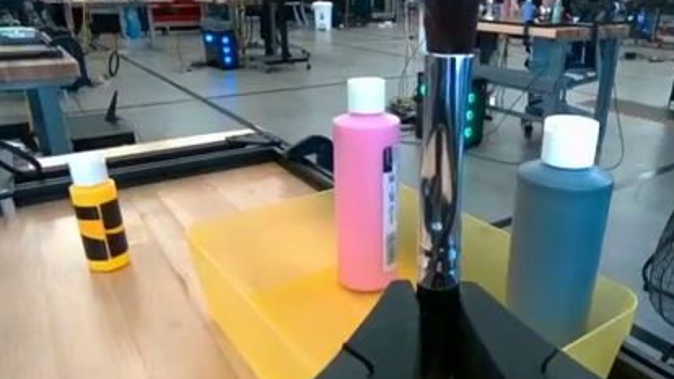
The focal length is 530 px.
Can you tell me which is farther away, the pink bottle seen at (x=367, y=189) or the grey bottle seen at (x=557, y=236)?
pink bottle
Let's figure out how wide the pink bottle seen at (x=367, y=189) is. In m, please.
0.047
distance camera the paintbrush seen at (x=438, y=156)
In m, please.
0.093
